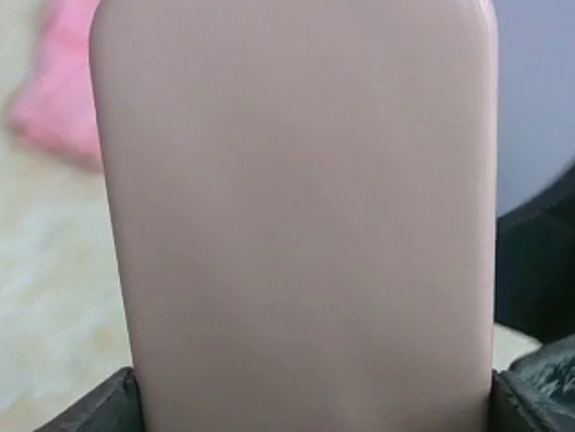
* **excess range of the spot at pixel (19, 158) relative to the spot at pixel (360, 189):** 0.422 m.
* **the spot at pixel (380, 20) distance to camera:** 0.115 m.
* **range to the spot at pixel (133, 135):** 0.122 m.
* **estimated depth of the spot at pixel (438, 39):** 0.115 m.
* **the spot at pixel (369, 91) camera distance:** 0.117 m.
* **sensor-to-spot at pixel (505, 402) distance:** 0.129 m.
